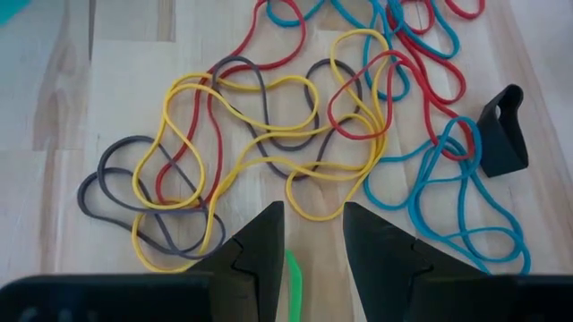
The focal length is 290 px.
Point (440, 15) appears at a camera distance of 21 cm.
How much farther point (13, 199) is than point (272, 288) from the camera: 6 cm.
The distance between the camera and point (100, 61) comes out to 16 cm.
From where the picture was taken, point (33, 254) is about 13 cm away.
